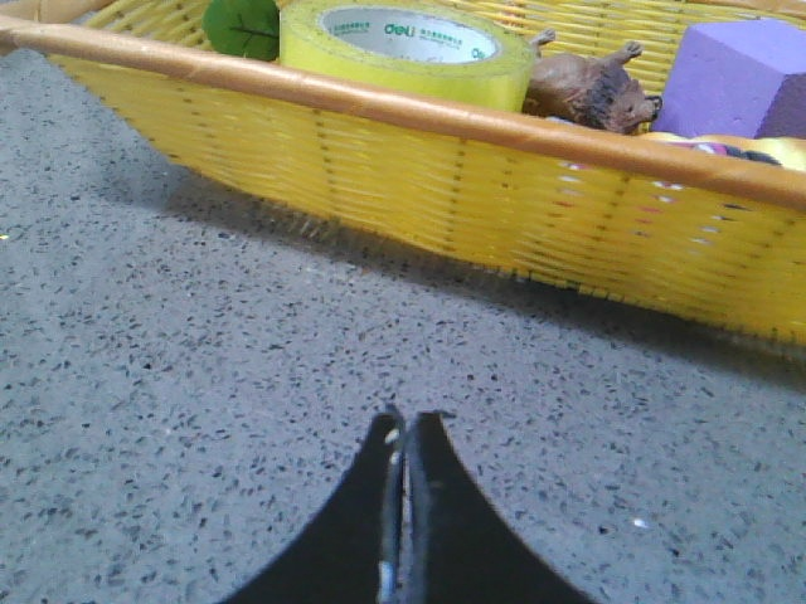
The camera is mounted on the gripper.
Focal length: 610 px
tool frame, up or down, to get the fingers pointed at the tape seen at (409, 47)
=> up
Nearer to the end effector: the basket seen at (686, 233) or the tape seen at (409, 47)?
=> basket
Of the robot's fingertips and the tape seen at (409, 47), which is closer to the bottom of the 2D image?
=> the robot's fingertips
